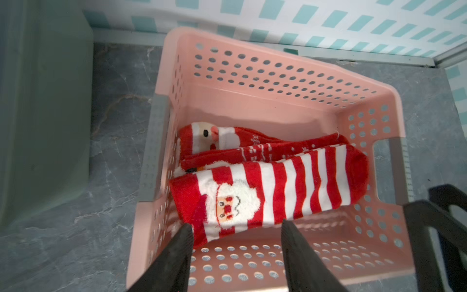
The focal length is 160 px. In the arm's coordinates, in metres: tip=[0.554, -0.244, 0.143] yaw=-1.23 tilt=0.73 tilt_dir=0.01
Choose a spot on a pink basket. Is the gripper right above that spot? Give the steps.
Pink basket: pixel (278, 83)
Where the gripper would land: (216, 212)
Gap right in the picture ~ 0.082 m
Gap up in the picture ~ 0.147 m
Picture right, in the arm's axes = (cos(yaw), sin(yaw)) = (cos(-1.23), sin(-1.23)) = (0.334, -0.942)
Picture up, in the arm's axes = (-sin(yaw), cos(yaw)) = (0.942, 0.334)
Move = gap right * picture right + gap up * picture up = 0.082 * (0.334, -0.942) + 0.147 * (0.942, 0.334) = (0.166, -0.028) m
Goal = tip + move = (0.554, -0.244) + (0.166, -0.028) = (0.720, -0.272) m
Length of the move = sqrt(0.166**2 + (-0.028)**2) = 0.168 m
Lined up (within 0.02 m)? 0.168 >= 0.02, so no
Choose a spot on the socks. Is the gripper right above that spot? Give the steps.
Socks: pixel (265, 192)
Where the gripper would land: (216, 212)
Gap right in the picture ~ 0.052 m
Gap up in the picture ~ 0.016 m
Picture right, in the arm's axes = (cos(yaw), sin(yaw)) = (cos(-1.23), sin(-1.23)) = (0.334, -0.942)
Picture up, in the arm's axes = (-sin(yaw), cos(yaw)) = (0.942, 0.334)
Move = gap right * picture right + gap up * picture up = 0.052 * (0.334, -0.942) + 0.016 * (0.942, 0.334) = (0.032, -0.044) m
Goal = tip + move = (0.554, -0.244) + (0.032, -0.044) = (0.586, -0.288) m
Length of the move = sqrt(0.032**2 + (-0.044)**2) = 0.054 m
Lined up (within 0.02 m)? 0.054 >= 0.02, so no
